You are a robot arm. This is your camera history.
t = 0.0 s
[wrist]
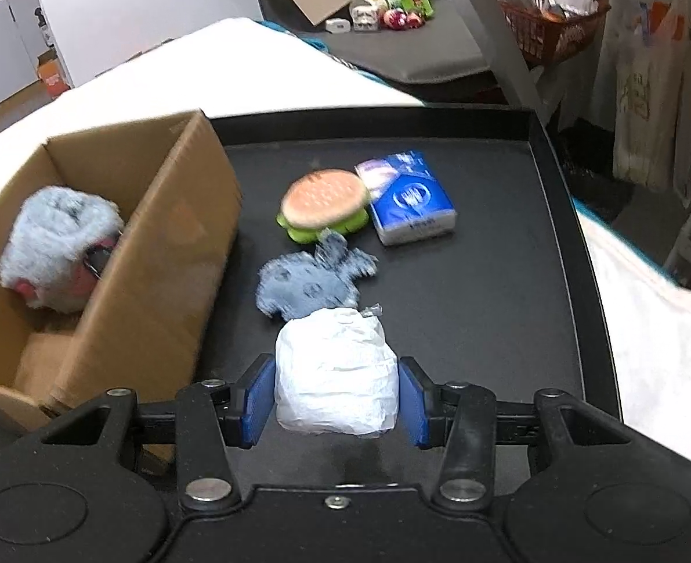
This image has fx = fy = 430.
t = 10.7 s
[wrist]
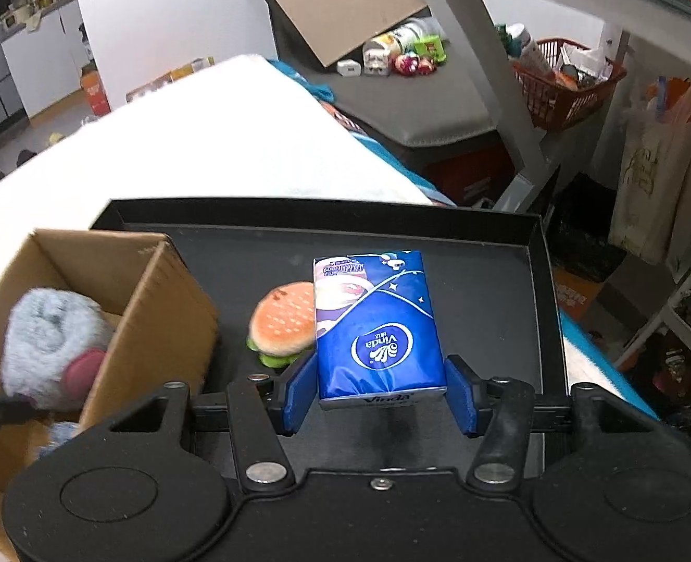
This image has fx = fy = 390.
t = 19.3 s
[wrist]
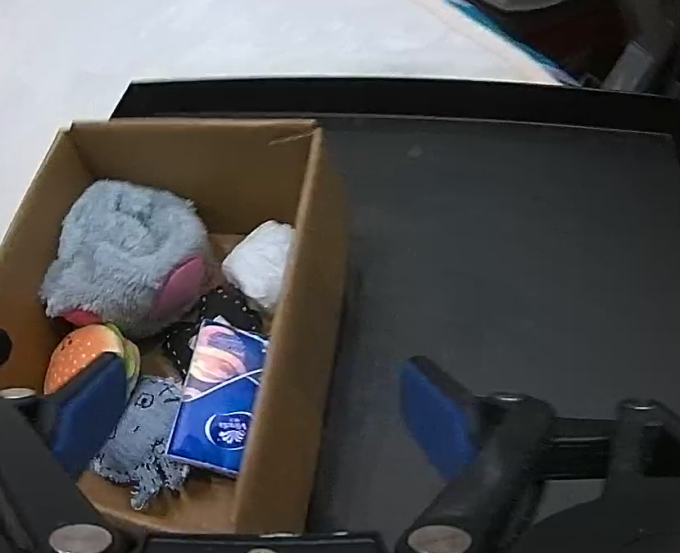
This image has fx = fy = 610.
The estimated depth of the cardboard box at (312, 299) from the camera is 28.1 centimetres.
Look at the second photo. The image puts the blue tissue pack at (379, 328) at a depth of 14.3 centimetres.
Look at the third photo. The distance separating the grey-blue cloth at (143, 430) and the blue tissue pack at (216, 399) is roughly 4.6 centimetres.
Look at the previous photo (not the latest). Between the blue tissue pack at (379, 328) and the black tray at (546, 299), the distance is 15.9 centimetres.
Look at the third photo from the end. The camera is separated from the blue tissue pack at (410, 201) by 28.3 centimetres.
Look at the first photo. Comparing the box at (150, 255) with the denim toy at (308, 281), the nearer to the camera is the box.
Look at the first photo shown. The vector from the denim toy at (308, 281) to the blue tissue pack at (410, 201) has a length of 8.8 centimetres.
